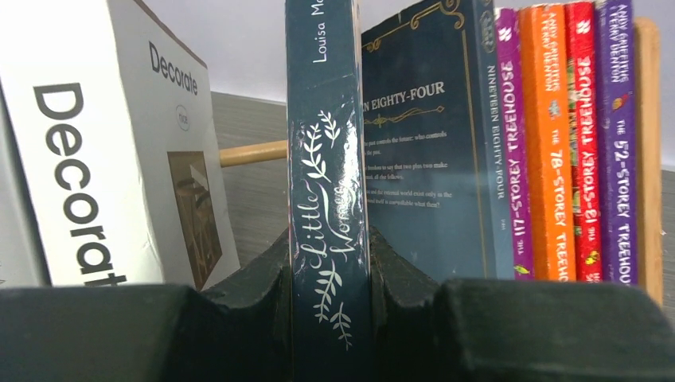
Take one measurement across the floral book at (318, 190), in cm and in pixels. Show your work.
Actual size ≈ 2.1 cm
Edges: (289, 191), (364, 189)
Size in pixels = √((364 - 289)² + (191 - 189)²) = 75 px
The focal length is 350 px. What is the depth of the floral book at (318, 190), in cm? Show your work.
Depth = focal length × actual size / size in pixels = 350 × 2.1 / 75 = 9.8 cm
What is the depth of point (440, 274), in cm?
20.2
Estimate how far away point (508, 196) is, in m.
0.173
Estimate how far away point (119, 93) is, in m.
0.114
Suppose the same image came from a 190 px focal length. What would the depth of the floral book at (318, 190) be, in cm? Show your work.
Depth = focal length × actual size / size in pixels = 190 × 2.1 / 75 = 5.3 cm
